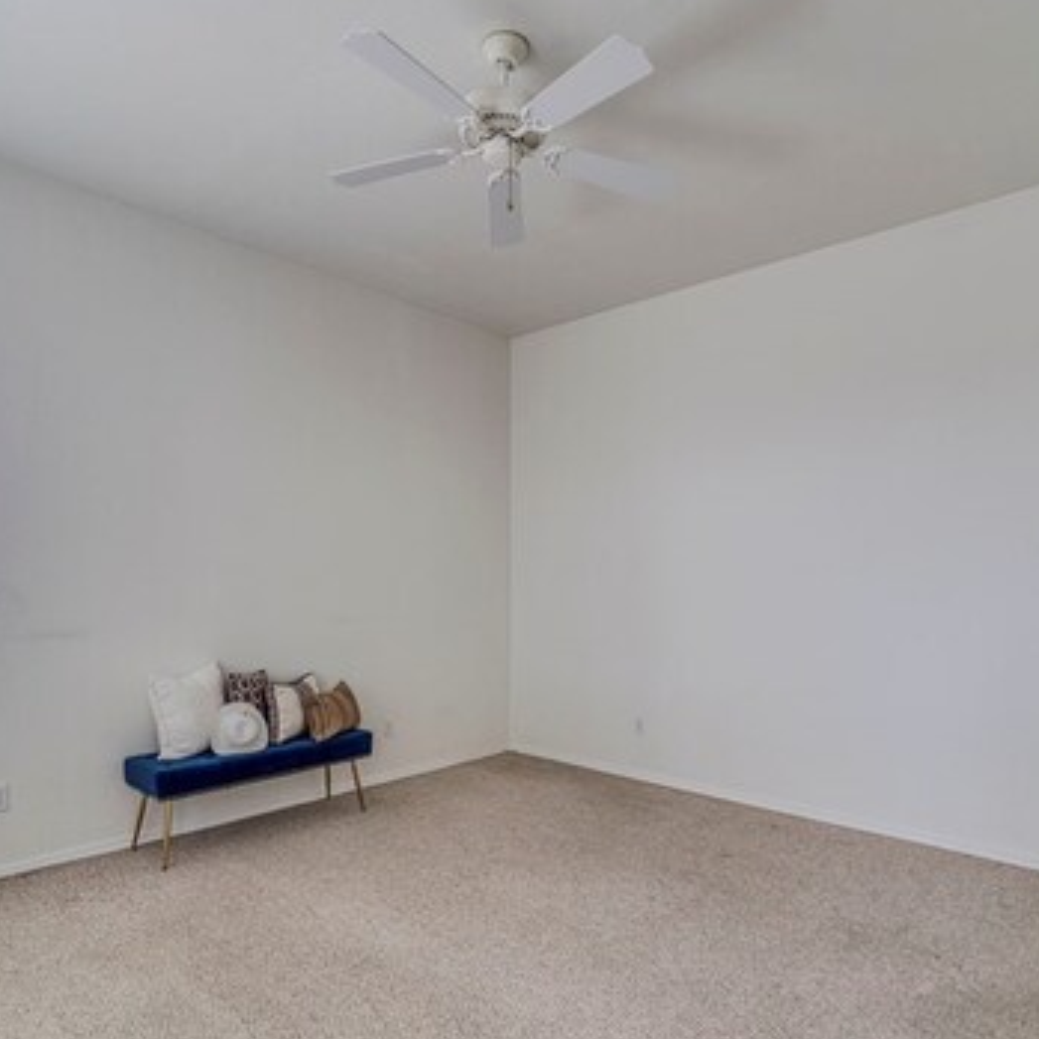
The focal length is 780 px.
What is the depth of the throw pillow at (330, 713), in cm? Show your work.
Edges: (306, 721), (359, 701)
Real size ≈ 30.0 cm
Size in pixels = √((359 - 306)² + (721 - 701)²) = 57 px
Distance from the camera = focal length × real size / size in pixels = 780 × 30.0 / 57 = 410.5 cm
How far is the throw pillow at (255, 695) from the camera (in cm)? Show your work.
Edges: (224, 671), (272, 738)
Real size ≈ 40.7 cm
Size in pixels = √((272 - 224)² + (738 - 671)²) = 82 px
Distance from the camera = focal length × real size / size in pixels = 780 × 40.7 / 82 = 387.1 cm
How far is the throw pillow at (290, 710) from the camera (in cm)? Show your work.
Edges: (281, 683), (286, 742)
Real size ≈ 30.0 cm
Size in pixels = √((286 - 281)² + (742 - 683)²) = 59 px
Distance from the camera = focal length × real size / size in pixels = 780 × 30.0 / 59 = 396.6 cm
